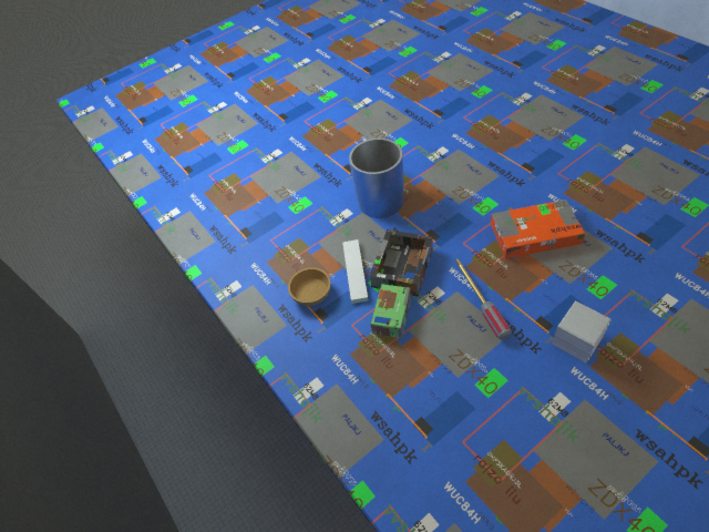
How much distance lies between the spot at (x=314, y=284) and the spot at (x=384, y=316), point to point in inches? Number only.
5

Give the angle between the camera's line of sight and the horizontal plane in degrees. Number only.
52

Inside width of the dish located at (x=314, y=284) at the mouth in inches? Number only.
2

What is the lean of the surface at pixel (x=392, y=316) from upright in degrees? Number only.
90

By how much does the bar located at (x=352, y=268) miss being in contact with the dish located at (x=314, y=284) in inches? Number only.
1

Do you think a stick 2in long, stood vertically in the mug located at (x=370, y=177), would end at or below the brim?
Yep.

